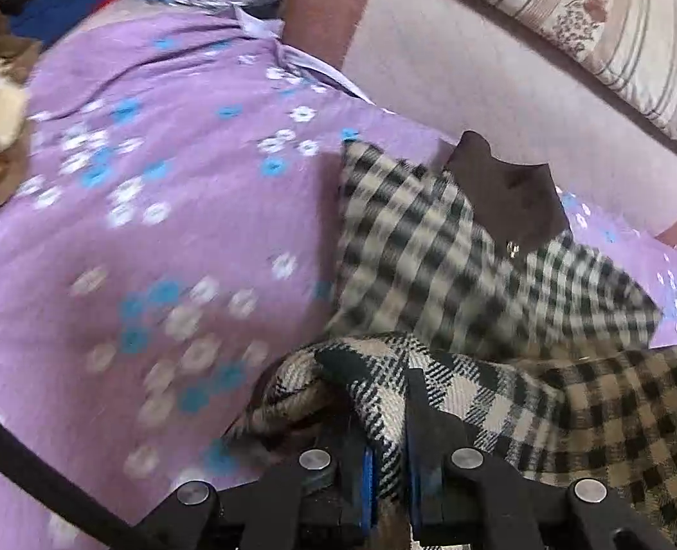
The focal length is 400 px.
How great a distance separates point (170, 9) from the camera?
351 mm

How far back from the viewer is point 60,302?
23.7cm

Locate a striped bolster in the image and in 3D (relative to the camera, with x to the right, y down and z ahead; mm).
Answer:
[581,4], at (279, -333, 326)

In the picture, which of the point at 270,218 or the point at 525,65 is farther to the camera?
the point at 525,65

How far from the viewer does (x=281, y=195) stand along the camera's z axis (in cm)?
32.6

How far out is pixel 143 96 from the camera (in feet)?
1.037

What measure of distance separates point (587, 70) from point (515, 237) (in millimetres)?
271

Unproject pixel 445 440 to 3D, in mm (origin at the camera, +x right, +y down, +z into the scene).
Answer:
(24, 39, 84)

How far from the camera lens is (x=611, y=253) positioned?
1.512ft

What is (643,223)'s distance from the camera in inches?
20.98

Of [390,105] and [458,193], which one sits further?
[390,105]

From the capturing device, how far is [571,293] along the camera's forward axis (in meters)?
0.383

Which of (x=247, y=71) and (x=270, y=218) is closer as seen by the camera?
(x=270, y=218)

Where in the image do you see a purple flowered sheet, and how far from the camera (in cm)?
[150,248], 26.2 cm

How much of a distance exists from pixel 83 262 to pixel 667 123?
27.87 inches

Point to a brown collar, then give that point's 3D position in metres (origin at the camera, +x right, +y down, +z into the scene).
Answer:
(507, 200), at (0.181, -0.082, 0.395)

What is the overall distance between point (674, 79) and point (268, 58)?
566 millimetres

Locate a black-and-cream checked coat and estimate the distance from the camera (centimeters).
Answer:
[459,274], 27.2 centimeters

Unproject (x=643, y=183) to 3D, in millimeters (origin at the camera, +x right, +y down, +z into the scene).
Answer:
(482, -152, 483)

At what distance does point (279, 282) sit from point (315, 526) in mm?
227

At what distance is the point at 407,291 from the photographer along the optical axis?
10.62 inches
